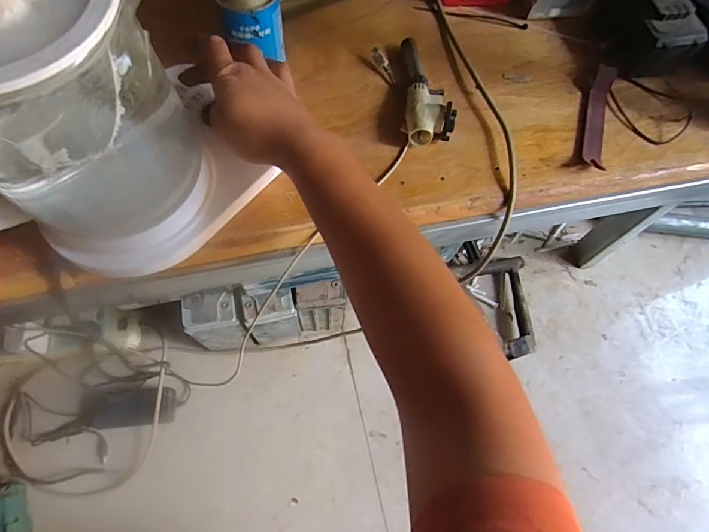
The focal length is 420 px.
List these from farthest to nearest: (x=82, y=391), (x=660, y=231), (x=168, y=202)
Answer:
(x=660, y=231)
(x=82, y=391)
(x=168, y=202)

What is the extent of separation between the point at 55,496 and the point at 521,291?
845 millimetres

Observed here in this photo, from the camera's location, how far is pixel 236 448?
695 millimetres

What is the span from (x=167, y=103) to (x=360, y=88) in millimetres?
228

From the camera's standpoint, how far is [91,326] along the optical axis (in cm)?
72.5

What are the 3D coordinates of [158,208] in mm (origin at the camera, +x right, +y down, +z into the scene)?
(-164, -48, 347)

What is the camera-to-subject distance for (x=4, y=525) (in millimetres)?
577

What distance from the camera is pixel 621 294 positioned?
81.9cm

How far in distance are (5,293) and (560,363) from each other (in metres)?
0.819

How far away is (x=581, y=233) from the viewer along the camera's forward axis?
2.811ft

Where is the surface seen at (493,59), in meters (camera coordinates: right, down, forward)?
(0.169, -0.250, 0.505)

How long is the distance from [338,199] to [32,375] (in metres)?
0.704

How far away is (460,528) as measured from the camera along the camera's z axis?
18.5 cm

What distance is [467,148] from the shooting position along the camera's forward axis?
456 millimetres

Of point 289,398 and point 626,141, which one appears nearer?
point 626,141

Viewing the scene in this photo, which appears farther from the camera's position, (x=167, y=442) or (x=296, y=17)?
(x=167, y=442)

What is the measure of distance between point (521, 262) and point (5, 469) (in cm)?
94.9

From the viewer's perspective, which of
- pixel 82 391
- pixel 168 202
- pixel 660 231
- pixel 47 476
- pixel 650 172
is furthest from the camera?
pixel 660 231

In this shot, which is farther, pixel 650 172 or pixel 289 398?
pixel 289 398

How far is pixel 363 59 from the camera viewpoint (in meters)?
0.498

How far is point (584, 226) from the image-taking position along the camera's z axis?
2.832 ft

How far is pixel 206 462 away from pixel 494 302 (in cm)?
57.7

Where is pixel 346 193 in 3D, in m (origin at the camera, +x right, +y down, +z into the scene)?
(-0.006, -0.051, 0.295)
